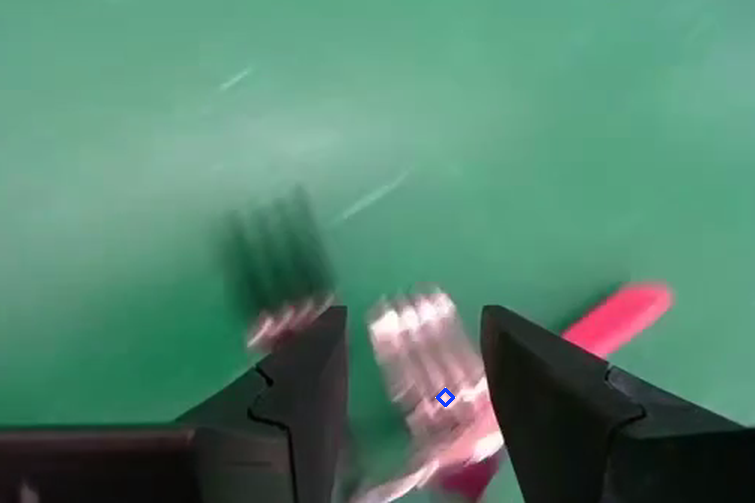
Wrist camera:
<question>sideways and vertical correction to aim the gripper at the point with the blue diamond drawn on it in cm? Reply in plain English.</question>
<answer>Centering the claw on the point with the blue diamond drawn on it means moving it 1.2 cm right and 3.9 cm down.</answer>
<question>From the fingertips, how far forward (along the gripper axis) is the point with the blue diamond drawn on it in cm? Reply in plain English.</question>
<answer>Along the gripper's pointing direction, the point with the blue diamond drawn on it lies ahead of the fingertips by 2.6 cm.</answer>
